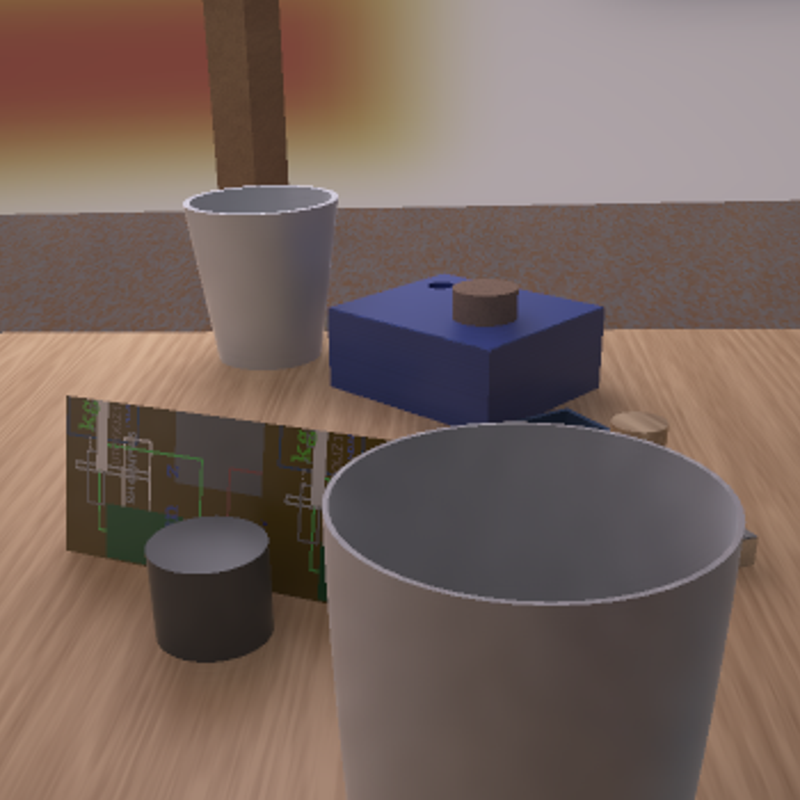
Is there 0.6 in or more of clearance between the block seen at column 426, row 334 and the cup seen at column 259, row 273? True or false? True
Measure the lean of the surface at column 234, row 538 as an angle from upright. 90°
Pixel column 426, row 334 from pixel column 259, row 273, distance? 3.8 in
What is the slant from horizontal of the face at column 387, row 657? 88°
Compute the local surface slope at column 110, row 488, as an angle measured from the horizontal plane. 76°
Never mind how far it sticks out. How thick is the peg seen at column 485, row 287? 1.1 in
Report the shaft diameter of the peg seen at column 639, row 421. 0.7 in
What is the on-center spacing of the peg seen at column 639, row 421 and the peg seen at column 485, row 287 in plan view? 5.0 in
